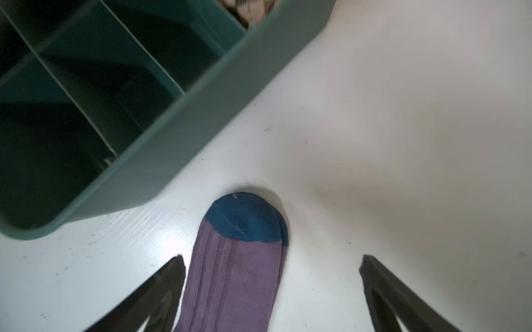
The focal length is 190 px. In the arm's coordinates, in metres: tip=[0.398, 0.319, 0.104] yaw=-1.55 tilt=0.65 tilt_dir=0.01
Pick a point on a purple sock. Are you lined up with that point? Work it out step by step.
Purple sock: pixel (239, 253)
Going straight down, the gripper lands at: (269, 237)
Offset right in the picture ≈ -0.028 m
Offset up in the picture ≈ -0.015 m
Picture right, in the arm's axes = (cos(yaw), sin(yaw)) = (cos(-1.55), sin(-1.55)) = (0.021, -1.000)
Picture up, in the arm's axes = (-sin(yaw), cos(yaw)) = (1.000, 0.021)
Move = offset right · picture right + offset up · picture up = -0.028 · (0.021, -1.000) + (-0.015) · (1.000, 0.021) = (-0.016, 0.028) m
Goal = tip + move = (0.398, 0.319) + (-0.016, 0.028) = (0.382, 0.347) m
Distance to move = √((-0.016)² + 0.028²) = 0.032 m
Lined up (within 0.02 m)? 0.032 ≥ 0.02, so no
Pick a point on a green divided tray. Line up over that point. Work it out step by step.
Green divided tray: pixel (126, 78)
Going straight down, the gripper lands at: (269, 237)
Offset right in the picture ≈ -0.150 m
Offset up in the picture ≈ 0.150 m
Picture right, in the arm's axes = (cos(yaw), sin(yaw)) = (cos(-1.55), sin(-1.55)) = (0.021, -1.000)
Picture up, in the arm's axes = (-sin(yaw), cos(yaw)) = (1.000, 0.021)
Move = offset right · picture right + offset up · picture up = -0.150 · (0.021, -1.000) + 0.150 · (1.000, 0.021) = (0.147, 0.153) m
Goal = tip + move = (0.398, 0.319) + (0.147, 0.153) = (0.545, 0.472) m
Distance to move = √(0.147² + 0.153²) = 0.212 m
Lined up to begin with (within 0.02 m)? 0.212 ≥ 0.02, so no
